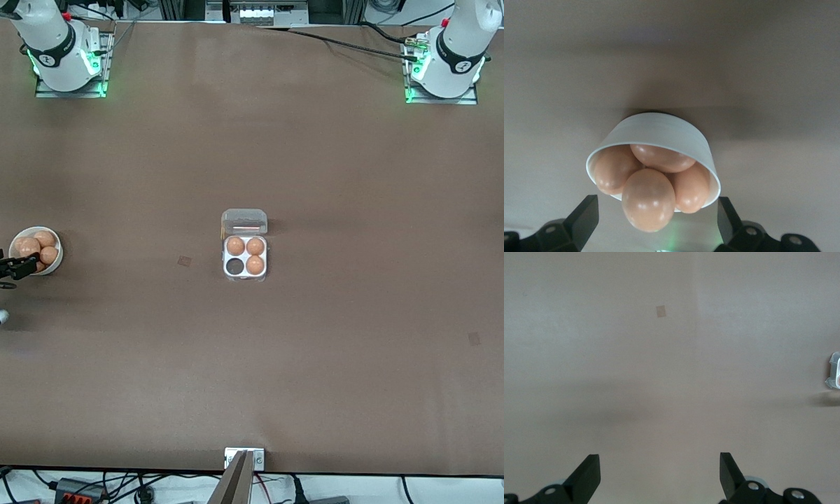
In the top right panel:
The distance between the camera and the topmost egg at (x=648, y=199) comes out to 6.0 inches.
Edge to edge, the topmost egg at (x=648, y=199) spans 1.7 inches.
